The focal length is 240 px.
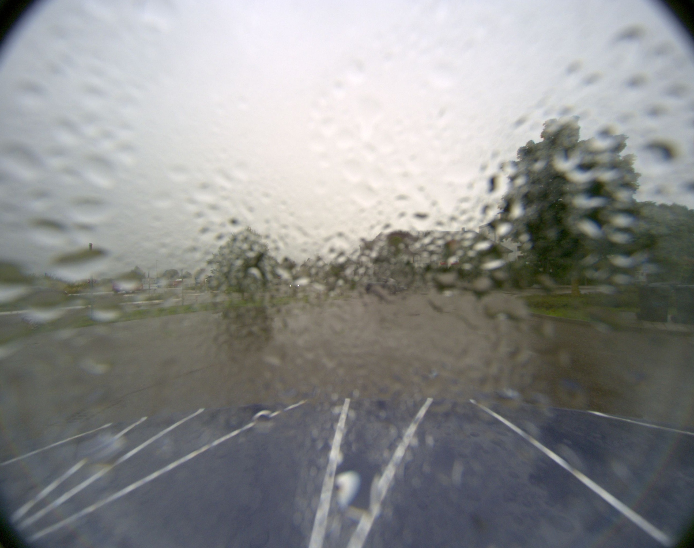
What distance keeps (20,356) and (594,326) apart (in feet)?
45.4

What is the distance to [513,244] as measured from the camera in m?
10.5

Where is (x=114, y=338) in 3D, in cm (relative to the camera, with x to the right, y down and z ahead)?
(-652, 173, 680)

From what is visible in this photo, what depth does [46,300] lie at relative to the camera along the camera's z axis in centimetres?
2140

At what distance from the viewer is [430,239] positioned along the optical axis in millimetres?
57006

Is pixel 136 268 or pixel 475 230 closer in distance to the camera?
pixel 475 230

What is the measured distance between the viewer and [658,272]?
28.4m

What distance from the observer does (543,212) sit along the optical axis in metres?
9.26

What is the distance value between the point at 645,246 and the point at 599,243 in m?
14.3

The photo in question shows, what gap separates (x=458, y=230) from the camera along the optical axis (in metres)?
60.1

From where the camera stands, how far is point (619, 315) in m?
7.75

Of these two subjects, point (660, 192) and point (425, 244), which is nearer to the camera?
point (660, 192)

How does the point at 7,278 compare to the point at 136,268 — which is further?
the point at 136,268

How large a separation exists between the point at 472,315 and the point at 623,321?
387cm

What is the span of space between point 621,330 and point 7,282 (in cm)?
5847

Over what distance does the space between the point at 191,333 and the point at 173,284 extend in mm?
82915

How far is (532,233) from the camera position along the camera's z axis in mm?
9581

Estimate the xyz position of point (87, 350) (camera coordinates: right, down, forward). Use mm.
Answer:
(-6150, 1738, 5745)

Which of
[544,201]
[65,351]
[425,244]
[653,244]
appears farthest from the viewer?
[425,244]

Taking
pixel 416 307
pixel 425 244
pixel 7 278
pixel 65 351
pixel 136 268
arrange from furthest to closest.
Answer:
pixel 136 268, pixel 425 244, pixel 7 278, pixel 416 307, pixel 65 351

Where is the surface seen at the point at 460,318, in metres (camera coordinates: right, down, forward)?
(4.02, 1.50, 8.73)

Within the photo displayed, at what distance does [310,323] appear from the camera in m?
8.65

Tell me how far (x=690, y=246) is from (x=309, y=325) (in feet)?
168
